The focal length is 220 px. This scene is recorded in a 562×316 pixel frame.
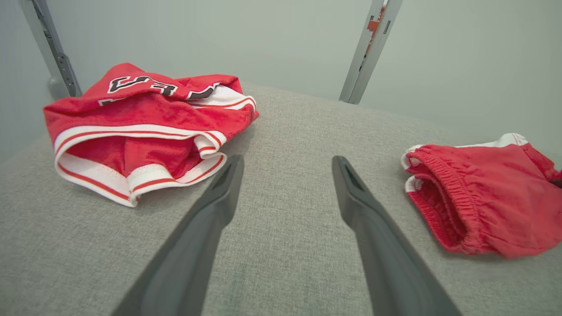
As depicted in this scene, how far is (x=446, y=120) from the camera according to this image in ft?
2.47

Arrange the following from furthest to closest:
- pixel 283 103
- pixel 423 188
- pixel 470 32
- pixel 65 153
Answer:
1. pixel 470 32
2. pixel 283 103
3. pixel 423 188
4. pixel 65 153

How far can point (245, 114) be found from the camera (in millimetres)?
232

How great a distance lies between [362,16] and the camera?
0.59 m

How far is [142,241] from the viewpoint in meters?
0.16

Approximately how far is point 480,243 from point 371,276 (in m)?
0.17

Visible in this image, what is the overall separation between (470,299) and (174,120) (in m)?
0.30

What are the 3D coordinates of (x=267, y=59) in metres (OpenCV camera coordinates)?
(-0.050, -0.289, 0.683)

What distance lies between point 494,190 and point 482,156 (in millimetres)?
50

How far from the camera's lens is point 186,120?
21.3 centimetres

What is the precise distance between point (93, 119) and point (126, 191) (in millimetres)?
69

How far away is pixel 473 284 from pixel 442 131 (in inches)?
11.63

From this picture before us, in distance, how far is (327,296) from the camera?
14.9cm

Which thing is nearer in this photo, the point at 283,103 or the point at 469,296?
the point at 469,296

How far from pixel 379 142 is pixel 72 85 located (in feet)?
3.33

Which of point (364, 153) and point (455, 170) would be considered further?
point (364, 153)

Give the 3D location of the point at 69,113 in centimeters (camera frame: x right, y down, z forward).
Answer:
(-18.3, -3.1, 17.4)

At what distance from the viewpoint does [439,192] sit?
0.20 meters

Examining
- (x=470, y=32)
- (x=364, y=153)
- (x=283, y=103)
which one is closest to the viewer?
(x=364, y=153)

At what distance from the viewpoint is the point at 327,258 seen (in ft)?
0.55

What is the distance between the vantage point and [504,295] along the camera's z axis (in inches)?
6.41

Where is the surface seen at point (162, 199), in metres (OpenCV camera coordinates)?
(-0.105, 0.043, 0.183)
